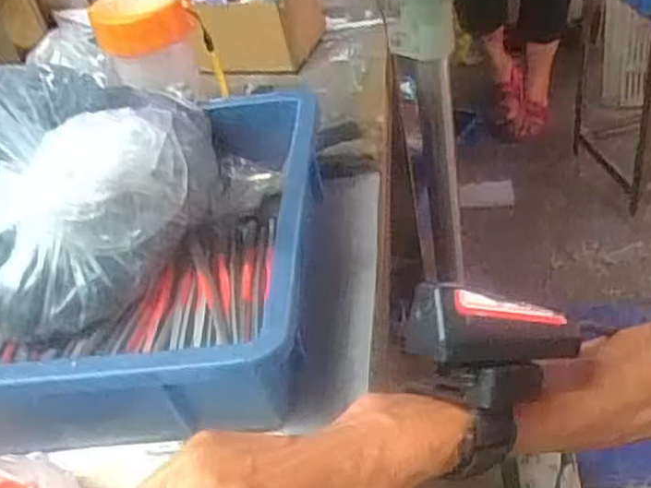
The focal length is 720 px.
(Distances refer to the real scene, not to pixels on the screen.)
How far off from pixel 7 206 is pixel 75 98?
0.084 m

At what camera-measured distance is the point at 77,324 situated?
425 millimetres

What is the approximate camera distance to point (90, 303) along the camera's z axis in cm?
42.6

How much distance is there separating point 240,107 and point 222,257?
0.617 ft

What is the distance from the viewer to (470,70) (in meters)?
2.144

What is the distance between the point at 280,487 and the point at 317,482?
0.014m

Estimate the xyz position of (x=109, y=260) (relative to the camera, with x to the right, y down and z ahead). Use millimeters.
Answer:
(-112, 13, 421)

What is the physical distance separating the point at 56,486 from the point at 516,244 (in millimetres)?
1296

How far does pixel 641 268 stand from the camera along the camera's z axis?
4.649 feet

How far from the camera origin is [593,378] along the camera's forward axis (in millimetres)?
308

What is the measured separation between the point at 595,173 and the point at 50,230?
1483mm

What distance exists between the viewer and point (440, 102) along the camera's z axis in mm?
838

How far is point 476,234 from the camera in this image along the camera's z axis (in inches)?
61.67

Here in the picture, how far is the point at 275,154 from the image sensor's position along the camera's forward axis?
0.622 metres

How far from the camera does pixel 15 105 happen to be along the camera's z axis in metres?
0.479

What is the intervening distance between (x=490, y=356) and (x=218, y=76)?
48.3 centimetres

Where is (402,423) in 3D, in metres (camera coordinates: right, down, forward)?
(0.031, 0.073, 0.284)

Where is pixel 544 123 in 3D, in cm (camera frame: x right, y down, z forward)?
(57.8, -30.9, 188.4)
